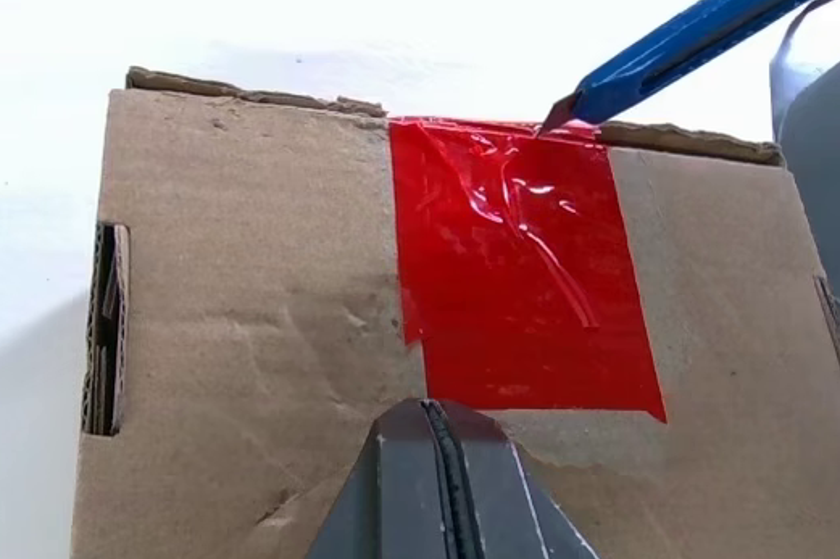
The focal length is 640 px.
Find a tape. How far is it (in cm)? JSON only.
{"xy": [523, 266], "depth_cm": 12.5}
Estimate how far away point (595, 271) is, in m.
0.128
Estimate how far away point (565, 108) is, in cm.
11.3
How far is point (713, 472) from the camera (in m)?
0.118
